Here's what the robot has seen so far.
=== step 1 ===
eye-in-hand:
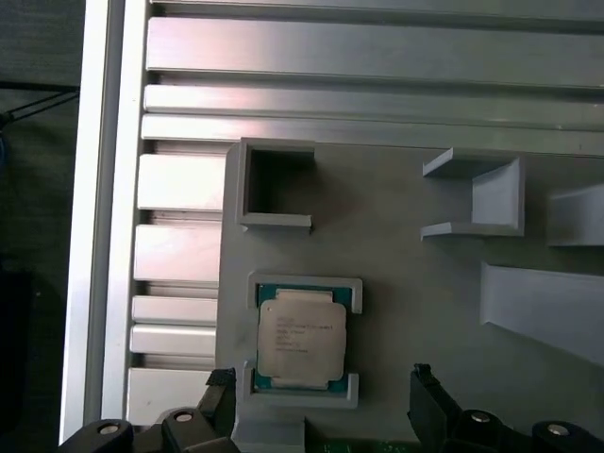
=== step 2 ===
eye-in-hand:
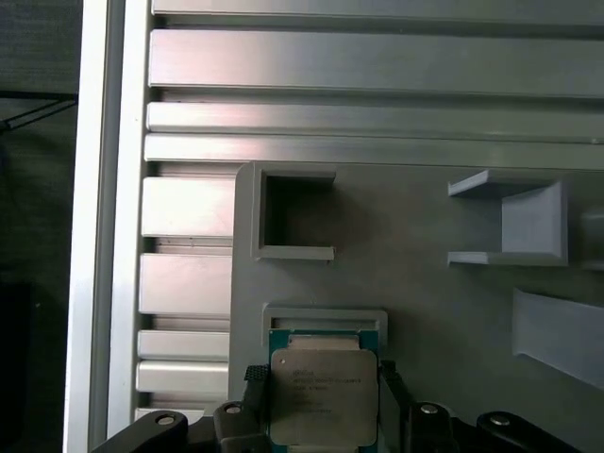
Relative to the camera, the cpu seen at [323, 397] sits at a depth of 14.7 centimeters.
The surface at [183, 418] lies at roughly 10.9 centimeters from the camera.
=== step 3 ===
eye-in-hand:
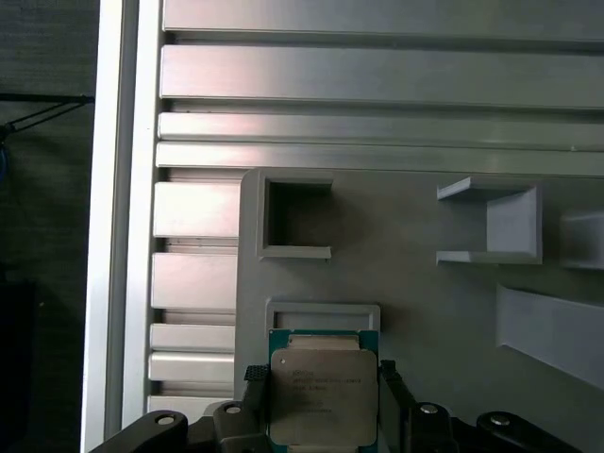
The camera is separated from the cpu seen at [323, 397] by 14.5 centimeters.
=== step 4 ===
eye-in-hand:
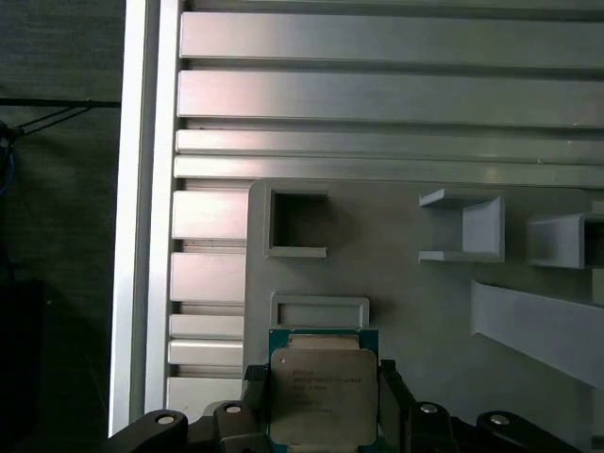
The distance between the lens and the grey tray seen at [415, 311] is 23.2 centimeters.
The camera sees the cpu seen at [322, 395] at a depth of 14.6 centimeters.
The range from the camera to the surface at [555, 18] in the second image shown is 19.9 centimeters.
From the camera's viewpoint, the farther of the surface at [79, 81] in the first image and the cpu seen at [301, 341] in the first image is the surface at [79, 81] in the first image.
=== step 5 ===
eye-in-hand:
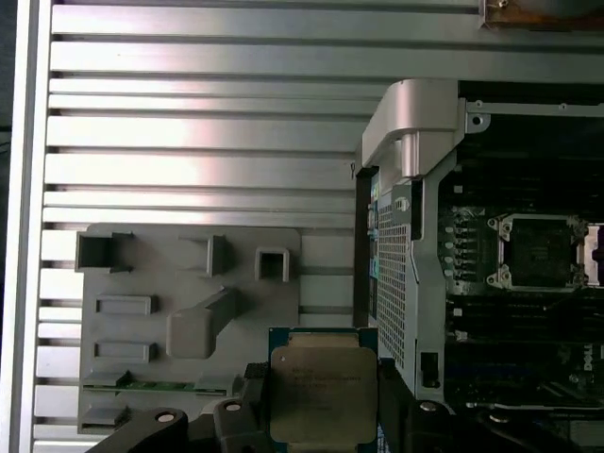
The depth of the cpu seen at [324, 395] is 14.8 centimeters.
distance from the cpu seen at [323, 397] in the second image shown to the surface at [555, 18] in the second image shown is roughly 22.6 centimeters
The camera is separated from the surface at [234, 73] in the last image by 39.2 centimeters.
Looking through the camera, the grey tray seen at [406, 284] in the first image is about 20.1 centimeters away.
